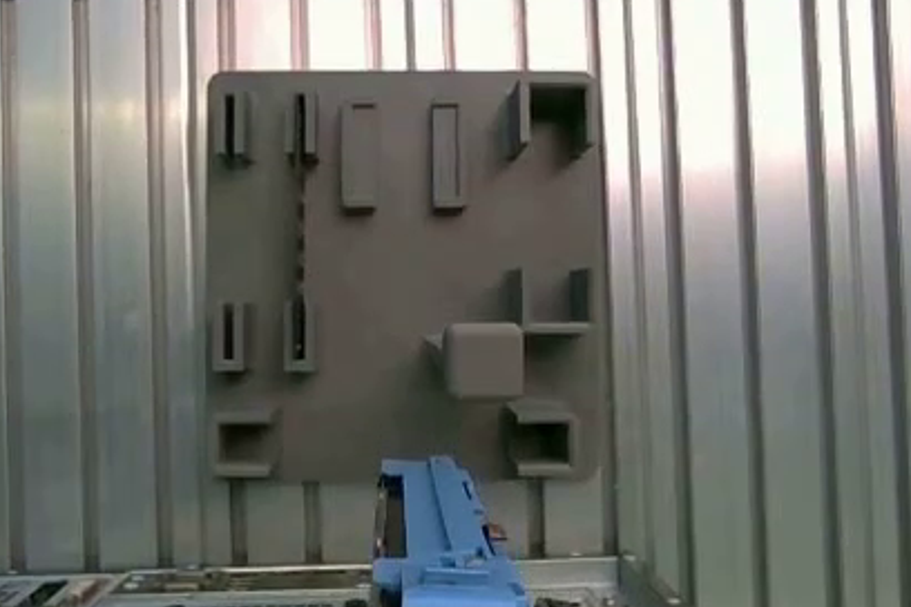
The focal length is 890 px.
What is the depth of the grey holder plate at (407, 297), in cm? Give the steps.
Actual span ≈ 20.2 cm
Edge pixels: (208, 276), (603, 276)
Span in the image = 603 - 208 = 395 px
Depth = focal length * actual span / span in the image = 890 * 20.2 / 395 = 45.5 cm
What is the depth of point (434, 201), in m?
0.458
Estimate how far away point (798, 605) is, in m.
0.471
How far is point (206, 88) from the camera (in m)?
0.466
